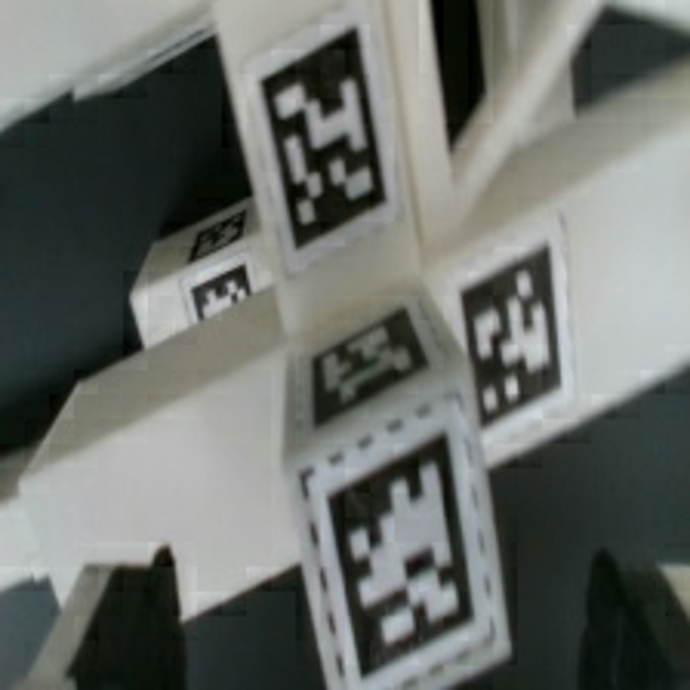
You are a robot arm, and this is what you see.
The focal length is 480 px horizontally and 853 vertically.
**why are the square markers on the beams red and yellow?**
they aren't, the markers are black and white.

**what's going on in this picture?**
it's a blurry close-up of white beams or posts crossing each other, with black and white square markers stuck on several faces, over a dark background and with dark gripper fingers at the bottom corners.

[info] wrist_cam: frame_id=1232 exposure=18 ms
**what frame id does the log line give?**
frame id 1232

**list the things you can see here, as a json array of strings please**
["white beams", "black and white square markers", "dark gripper fingers", "dark background surface"]

**Give the depth of the tagged square post near (386, 509) relative to the camera. [mm] Answer in JSON.**
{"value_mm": 77}

